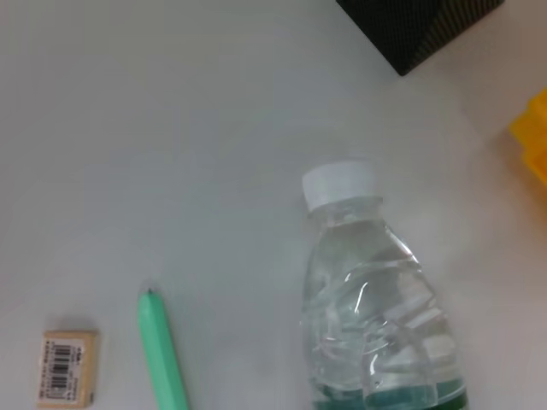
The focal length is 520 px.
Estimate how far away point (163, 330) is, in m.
0.229
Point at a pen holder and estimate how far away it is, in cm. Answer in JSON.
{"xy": [407, 30], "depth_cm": 22.8}
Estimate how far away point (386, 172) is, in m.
0.253
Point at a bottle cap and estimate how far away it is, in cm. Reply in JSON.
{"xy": [346, 179], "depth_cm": 25.2}
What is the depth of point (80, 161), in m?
0.253
